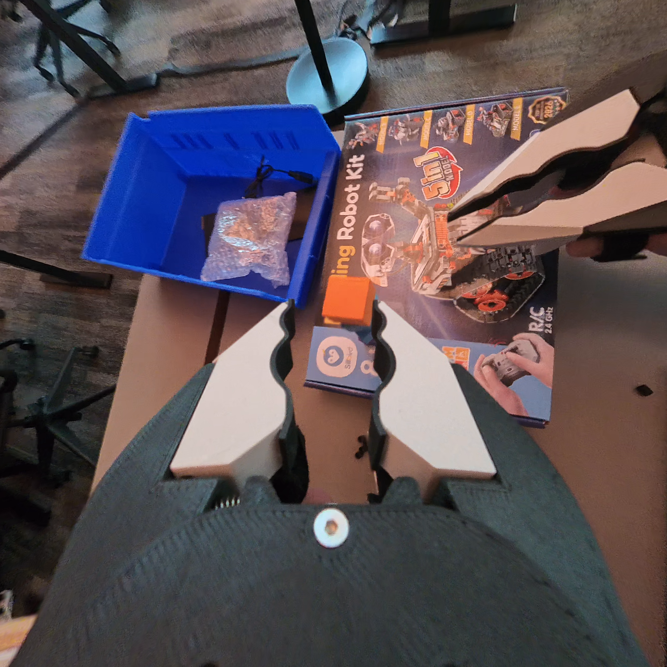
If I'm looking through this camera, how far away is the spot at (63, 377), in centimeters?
Approximately 131.7 cm
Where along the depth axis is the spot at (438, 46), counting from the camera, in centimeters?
Approximately 117.2 cm
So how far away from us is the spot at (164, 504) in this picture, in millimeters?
Approximately 56 mm
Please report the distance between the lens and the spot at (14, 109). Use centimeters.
Approximately 206.8 cm
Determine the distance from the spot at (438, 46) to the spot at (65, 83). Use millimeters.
Approximately 2276 mm
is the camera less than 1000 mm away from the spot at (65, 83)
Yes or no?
No
